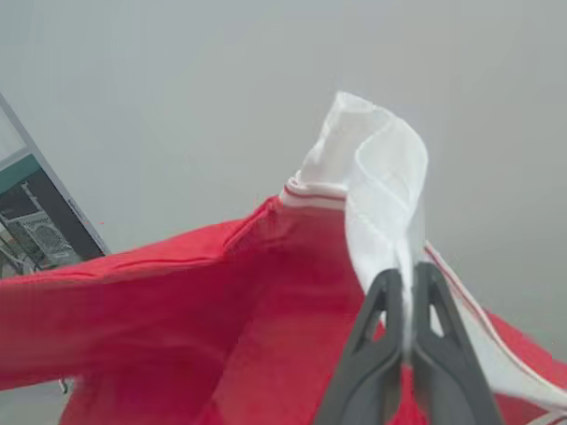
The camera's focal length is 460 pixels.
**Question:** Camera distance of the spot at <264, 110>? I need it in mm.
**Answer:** ~507 mm.

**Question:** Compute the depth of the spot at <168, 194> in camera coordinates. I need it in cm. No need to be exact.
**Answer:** ~64 cm.

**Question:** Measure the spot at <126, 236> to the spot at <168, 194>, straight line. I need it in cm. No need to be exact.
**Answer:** ~13 cm.

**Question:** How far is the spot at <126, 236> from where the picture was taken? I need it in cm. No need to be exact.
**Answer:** ~73 cm.

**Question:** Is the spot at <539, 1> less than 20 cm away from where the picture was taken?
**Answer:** No.

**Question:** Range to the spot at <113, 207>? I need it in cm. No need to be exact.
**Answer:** ~70 cm.

